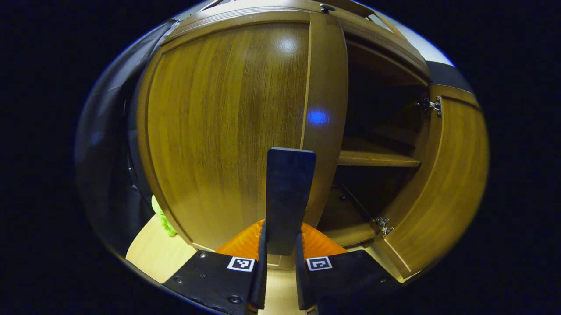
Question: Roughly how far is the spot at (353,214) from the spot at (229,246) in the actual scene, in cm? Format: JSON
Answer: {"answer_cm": 42.9}

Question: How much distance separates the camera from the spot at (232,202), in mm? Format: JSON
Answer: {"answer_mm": 152}

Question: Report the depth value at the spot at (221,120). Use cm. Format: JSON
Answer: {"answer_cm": 11.8}

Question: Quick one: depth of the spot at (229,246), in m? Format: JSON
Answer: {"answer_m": 0.075}

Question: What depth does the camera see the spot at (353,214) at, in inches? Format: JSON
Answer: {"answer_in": 14.8}

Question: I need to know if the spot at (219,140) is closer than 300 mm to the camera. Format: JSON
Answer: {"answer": true}

